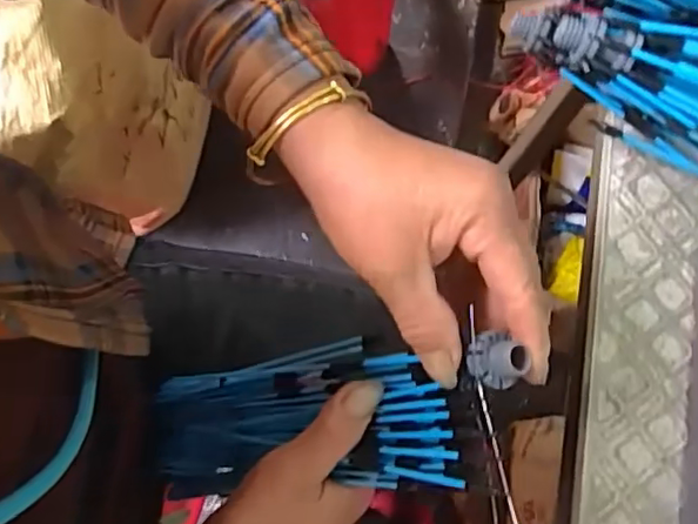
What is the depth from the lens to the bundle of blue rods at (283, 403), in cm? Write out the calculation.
Opposite edges: (156, 421), (452, 411)
Actual size across the view ≈ 16.5 cm
Size in the image = sqrt((452 - 156)^2 + (421 - 411)^2) = 296 px
Focal length ≈ 680 px
Distance = focal length * actual size / size in the image = 680 * 16.5 / 296 = 37.9 cm
